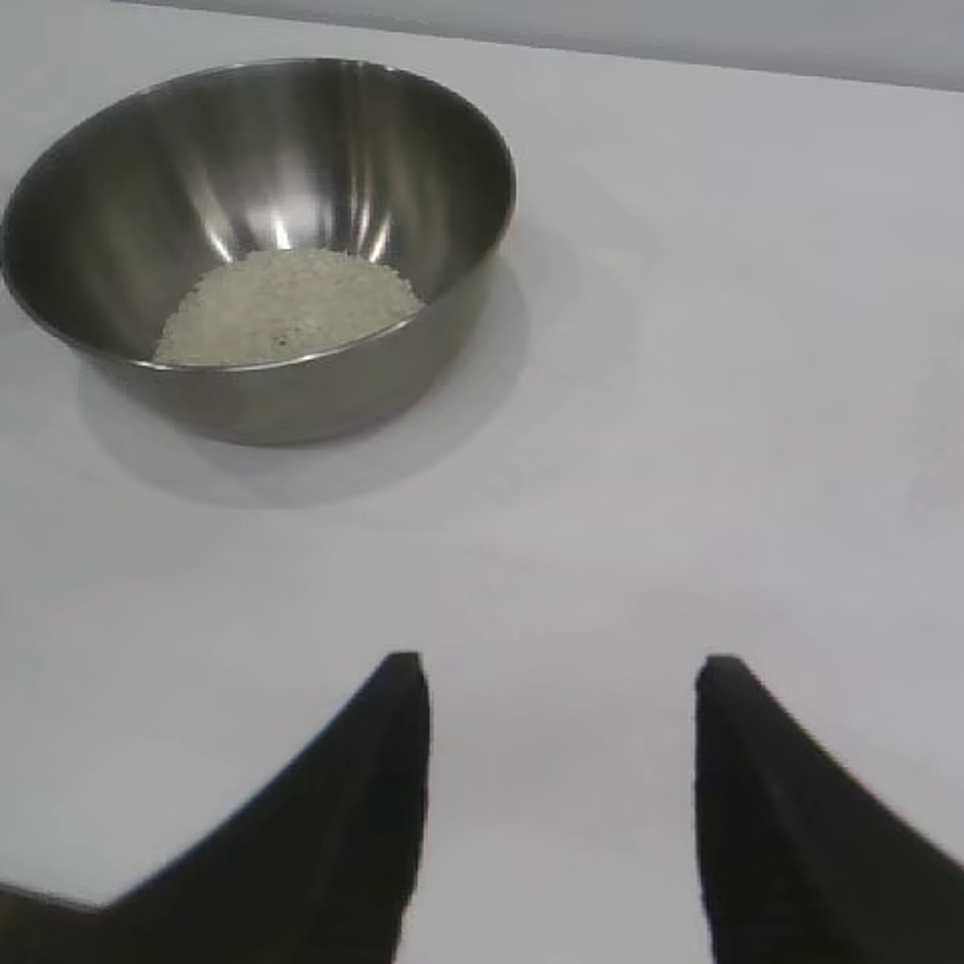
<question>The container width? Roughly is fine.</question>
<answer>181mm.</answer>
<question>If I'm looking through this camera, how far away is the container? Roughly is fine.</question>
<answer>472mm.</answer>
